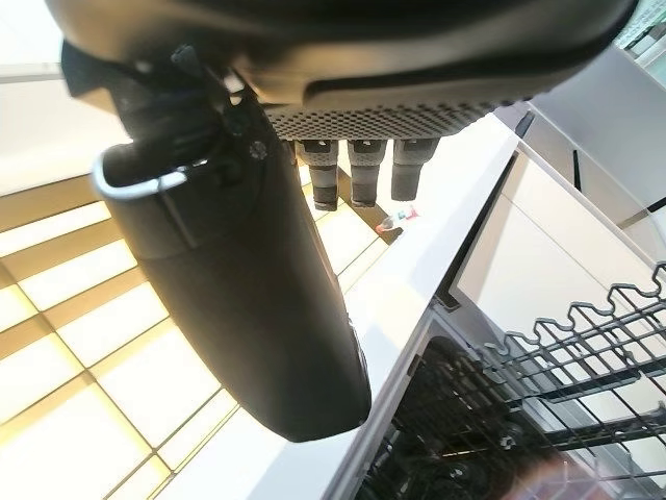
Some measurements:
is the spot at (327, 170) further away than 10 cm from cam
Yes
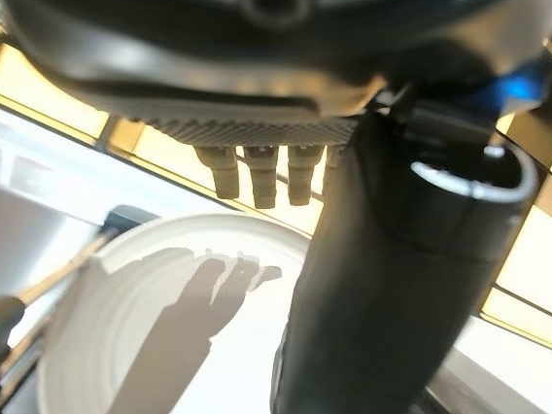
is the spot at (236, 139) further away than 4 cm from cam
Yes
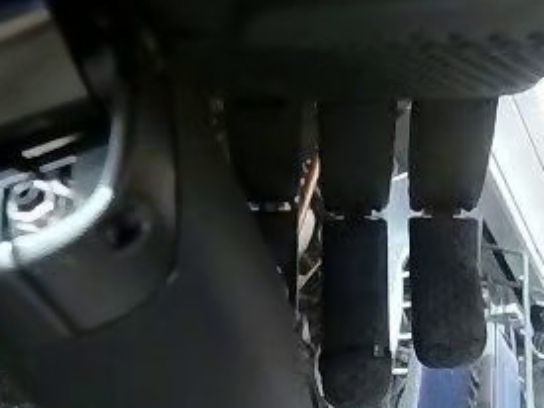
is the spot at (341, 44) further away than 3.8 cm from cam
Yes
